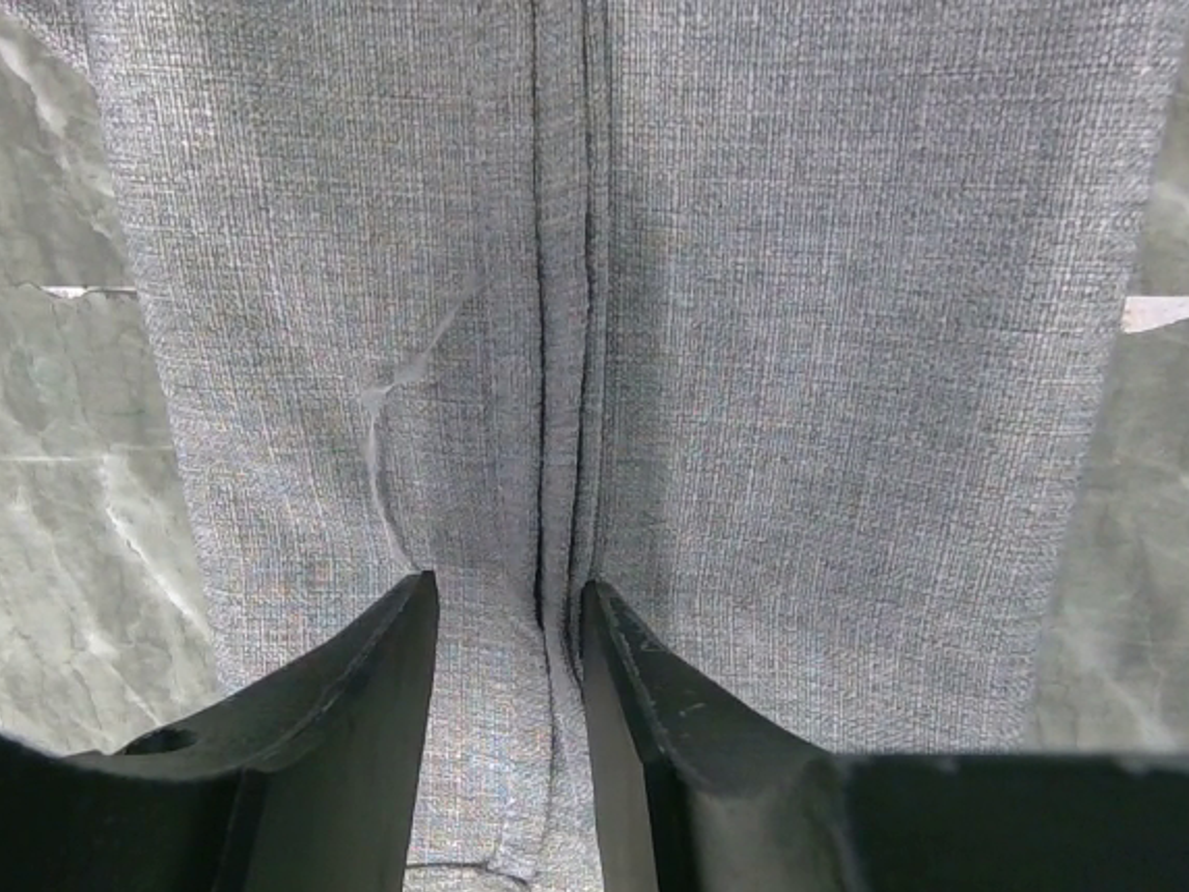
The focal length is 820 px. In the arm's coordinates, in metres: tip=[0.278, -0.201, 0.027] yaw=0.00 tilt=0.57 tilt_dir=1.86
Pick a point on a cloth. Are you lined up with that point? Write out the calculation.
Cloth: pixel (777, 268)
Where the gripper would land: (515, 586)
Offset right in the picture ≈ 0.043 m
Offset up in the picture ≈ 0.059 m
Picture right, in the arm's axes = (cos(yaw), sin(yaw)) = (cos(0.00), sin(0.00)) = (1.000, 0.000)
Picture up, in the arm's axes = (-sin(yaw), cos(yaw)) = (0.000, 1.000)
Move = offset right × picture right + offset up × picture up = 0.043 × (1.000, 0.000) + 0.059 × (0.000, 1.000) = (0.043, 0.059) m
New position = tip + move = (0.278, -0.201) + (0.043, 0.059) = (0.321, -0.142) m
Length of the move = √(0.043² + 0.059²) = 0.073 m
Lined up (within 0.02 m)? 0.073 ≥ 0.02, so no
